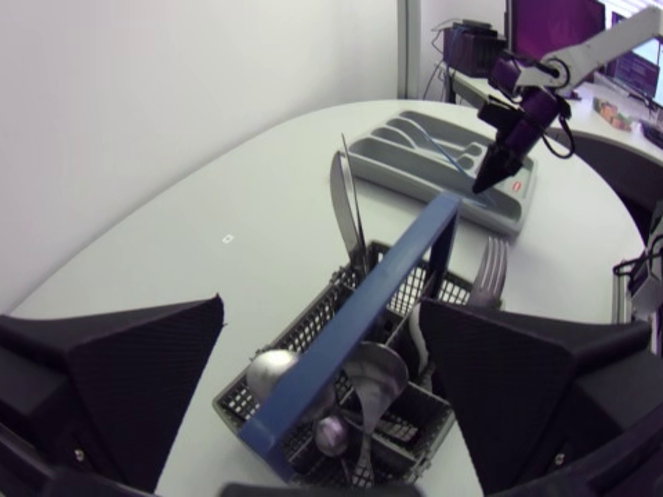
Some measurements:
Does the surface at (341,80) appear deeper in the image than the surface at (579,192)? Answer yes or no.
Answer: Yes
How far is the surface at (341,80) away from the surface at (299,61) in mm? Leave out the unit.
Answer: 233
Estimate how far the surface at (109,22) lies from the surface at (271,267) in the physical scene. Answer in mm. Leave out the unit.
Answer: 567
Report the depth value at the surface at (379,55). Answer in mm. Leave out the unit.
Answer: 1098
